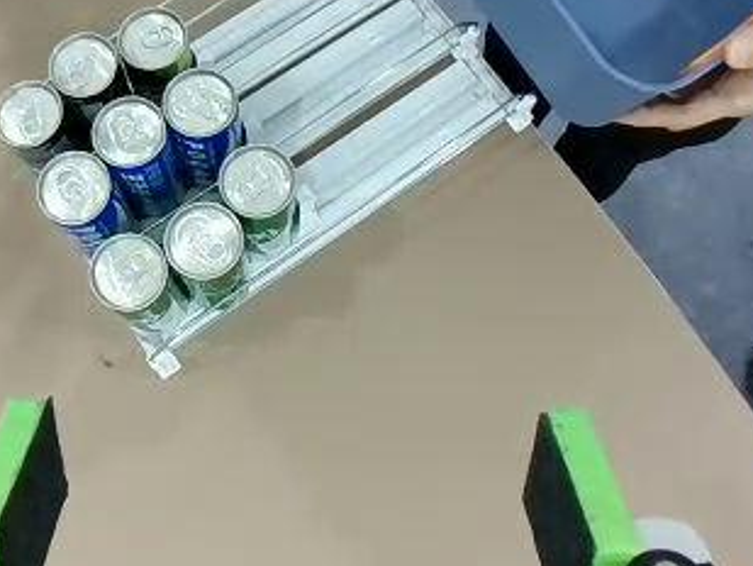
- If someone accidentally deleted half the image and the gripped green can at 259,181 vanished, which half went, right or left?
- Left.
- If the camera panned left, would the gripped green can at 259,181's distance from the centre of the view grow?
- No.
